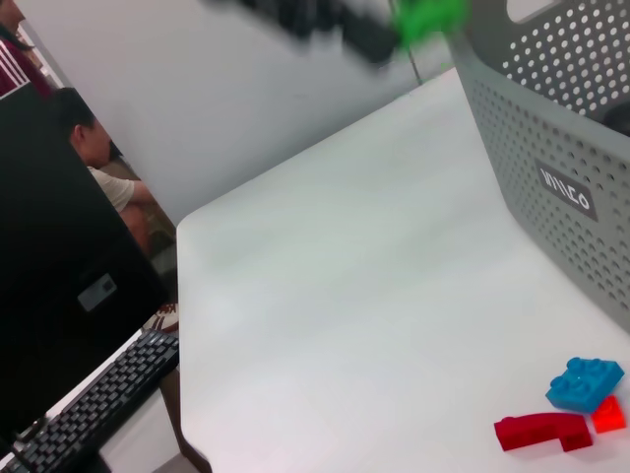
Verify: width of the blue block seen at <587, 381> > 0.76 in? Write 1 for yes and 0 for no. 1
